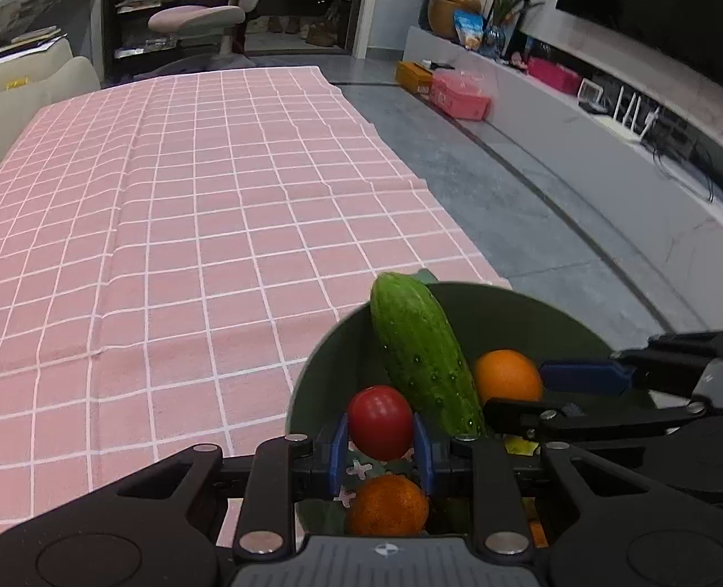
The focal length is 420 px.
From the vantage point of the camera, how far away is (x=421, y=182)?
0.470 meters

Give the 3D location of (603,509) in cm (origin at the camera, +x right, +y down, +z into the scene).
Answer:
(4.3, 3.9, 5.9)

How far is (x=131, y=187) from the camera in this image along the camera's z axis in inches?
15.85

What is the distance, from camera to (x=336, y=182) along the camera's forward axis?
451 mm

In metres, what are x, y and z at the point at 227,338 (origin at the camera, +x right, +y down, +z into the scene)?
(-0.094, 0.031, 0.281)

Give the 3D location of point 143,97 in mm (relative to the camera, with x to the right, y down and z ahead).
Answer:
(-397, -360, 624)

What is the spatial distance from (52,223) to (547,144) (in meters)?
1.723

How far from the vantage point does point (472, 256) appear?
38.5 centimetres

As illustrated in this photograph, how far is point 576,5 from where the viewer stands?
130.6cm

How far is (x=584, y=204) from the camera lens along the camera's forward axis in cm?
140.6

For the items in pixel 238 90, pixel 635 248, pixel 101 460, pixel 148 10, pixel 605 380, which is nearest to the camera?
pixel 605 380

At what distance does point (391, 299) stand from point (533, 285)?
93.3cm

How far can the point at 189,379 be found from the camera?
0.254 m

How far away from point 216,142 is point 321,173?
16.0 cm

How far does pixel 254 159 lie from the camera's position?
1.544ft

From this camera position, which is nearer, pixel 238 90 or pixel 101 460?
pixel 101 460

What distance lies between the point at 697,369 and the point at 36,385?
388mm

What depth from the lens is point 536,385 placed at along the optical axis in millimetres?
198

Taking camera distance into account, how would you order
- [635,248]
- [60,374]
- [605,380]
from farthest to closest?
[635,248] > [60,374] > [605,380]

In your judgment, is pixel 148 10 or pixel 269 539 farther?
pixel 148 10

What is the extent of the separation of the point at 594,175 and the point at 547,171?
9.25 inches

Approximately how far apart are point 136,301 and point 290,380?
5.63 inches

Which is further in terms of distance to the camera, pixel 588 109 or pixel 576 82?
pixel 576 82
